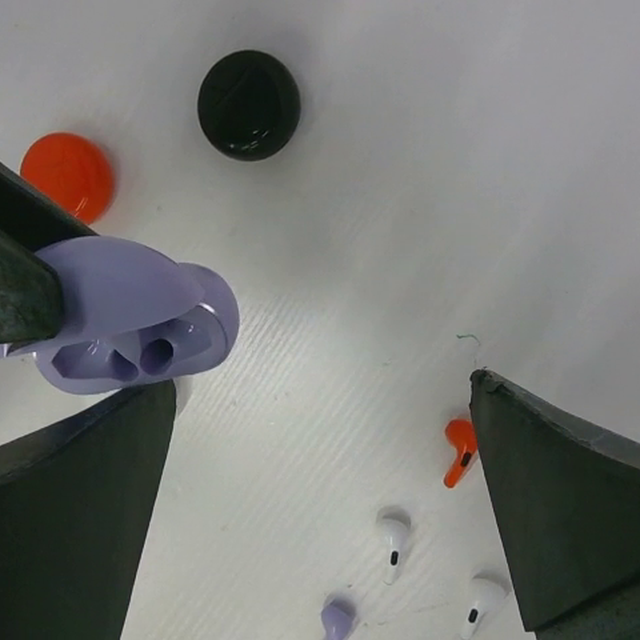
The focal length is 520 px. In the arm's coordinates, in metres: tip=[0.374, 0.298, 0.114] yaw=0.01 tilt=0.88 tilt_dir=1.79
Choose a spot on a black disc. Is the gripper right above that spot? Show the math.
Black disc: at (250, 103)
Where the gripper would land: (373, 350)
Offset right in the picture ~ -0.054 m
Offset up in the picture ~ 0.113 m
Picture right, in the arm's axes = (cos(yaw), sin(yaw)) = (cos(0.01), sin(0.01)) = (1.000, 0.010)
Picture up, in the arm's axes = (-sin(yaw), cos(yaw)) = (-0.010, 1.000)
Move = offset right * picture right + offset up * picture up = -0.054 * (1.000, 0.010) + 0.113 * (-0.010, 1.000) = (-0.055, 0.112) m
Target = tip + move = (0.374, 0.298) + (-0.055, 0.112) = (0.319, 0.410) m
Distance to move = sqrt((-0.055)**2 + 0.112**2) = 0.125 m
Lined up (within 0.02 m)? 0.125 >= 0.02, so no
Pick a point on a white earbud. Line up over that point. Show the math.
White earbud: at (395, 527)
Where the gripper would land: (373, 350)
Offset right in the picture ~ 0.011 m
Offset up in the picture ~ -0.083 m
Picture right, in the arm's axes = (cos(yaw), sin(yaw)) = (cos(0.01), sin(0.01)) = (1.000, 0.010)
Picture up, in the arm's axes = (-sin(yaw), cos(yaw)) = (-0.010, 1.000)
Move = offset right * picture right + offset up * picture up = 0.011 * (1.000, 0.010) + (-0.083) * (-0.010, 1.000) = (0.012, -0.083) m
Target = tip + move = (0.374, 0.298) + (0.012, -0.083) = (0.386, 0.215) m
Distance to move = sqrt(0.012**2 + (-0.083)**2) = 0.084 m
Lined up before the move (within 0.02 m)? 0.084 >= 0.02, so no
